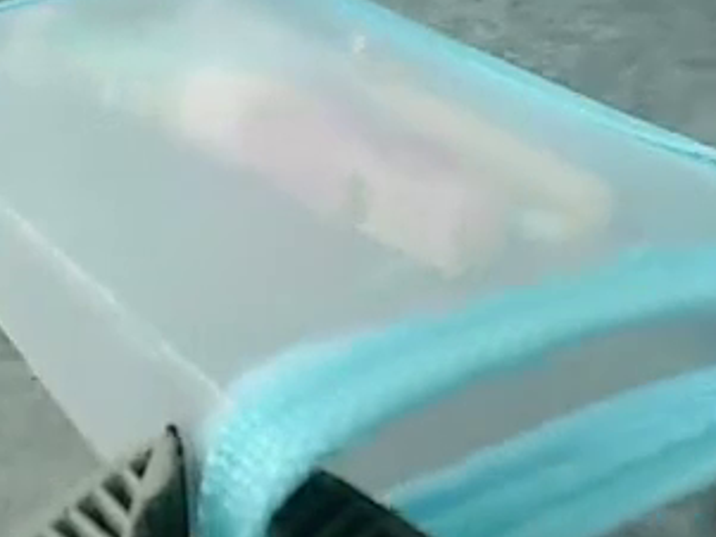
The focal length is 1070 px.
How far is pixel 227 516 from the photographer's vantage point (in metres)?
0.111

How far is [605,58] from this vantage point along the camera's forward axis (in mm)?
267

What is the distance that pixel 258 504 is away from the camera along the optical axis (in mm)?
109

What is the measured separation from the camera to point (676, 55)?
26.4 centimetres
